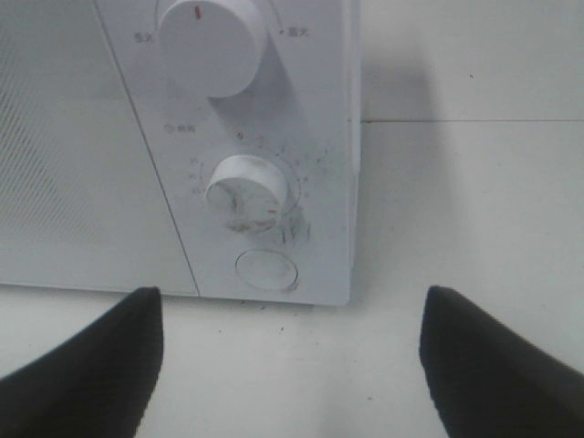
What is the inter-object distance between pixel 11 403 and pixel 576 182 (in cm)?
41.7

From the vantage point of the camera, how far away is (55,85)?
20.0 cm

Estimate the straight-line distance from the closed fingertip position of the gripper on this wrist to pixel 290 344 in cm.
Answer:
16.3

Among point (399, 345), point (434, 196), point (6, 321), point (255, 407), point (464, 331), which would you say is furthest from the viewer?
point (434, 196)

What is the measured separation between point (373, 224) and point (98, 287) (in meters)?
0.200

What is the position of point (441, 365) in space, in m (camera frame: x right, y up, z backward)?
(0.035, -0.039, -0.108)

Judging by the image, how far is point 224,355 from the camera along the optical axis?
27.1cm

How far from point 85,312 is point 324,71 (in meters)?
0.232

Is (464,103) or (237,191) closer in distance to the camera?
(237,191)

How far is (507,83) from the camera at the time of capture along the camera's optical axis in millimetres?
513

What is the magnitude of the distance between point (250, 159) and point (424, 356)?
117mm

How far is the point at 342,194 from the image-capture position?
214mm

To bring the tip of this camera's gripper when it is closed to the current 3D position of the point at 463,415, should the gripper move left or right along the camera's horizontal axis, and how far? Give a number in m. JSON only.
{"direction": "right", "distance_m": 0.036}

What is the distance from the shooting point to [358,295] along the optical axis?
300 millimetres

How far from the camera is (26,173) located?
239 millimetres

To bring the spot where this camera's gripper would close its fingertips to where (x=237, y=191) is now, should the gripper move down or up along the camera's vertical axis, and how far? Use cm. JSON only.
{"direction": "up", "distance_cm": 3.6}

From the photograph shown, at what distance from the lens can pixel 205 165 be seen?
21.4cm

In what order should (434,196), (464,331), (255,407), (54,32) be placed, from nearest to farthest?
1. (464,331)
2. (54,32)
3. (255,407)
4. (434,196)

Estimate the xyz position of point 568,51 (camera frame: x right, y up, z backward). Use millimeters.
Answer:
(340, 185, -567)

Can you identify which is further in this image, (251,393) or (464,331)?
(251,393)

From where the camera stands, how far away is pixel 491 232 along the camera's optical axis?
33.8cm

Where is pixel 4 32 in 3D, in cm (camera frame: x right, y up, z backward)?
(-11.7, 6.9, -18.7)

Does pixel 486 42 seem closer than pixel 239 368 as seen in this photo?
No

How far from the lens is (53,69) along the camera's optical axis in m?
0.195

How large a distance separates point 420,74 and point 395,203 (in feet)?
0.809

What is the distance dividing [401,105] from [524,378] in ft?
1.465

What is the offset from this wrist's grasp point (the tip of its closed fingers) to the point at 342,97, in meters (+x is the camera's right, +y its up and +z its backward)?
(0.020, 0.073, -0.061)
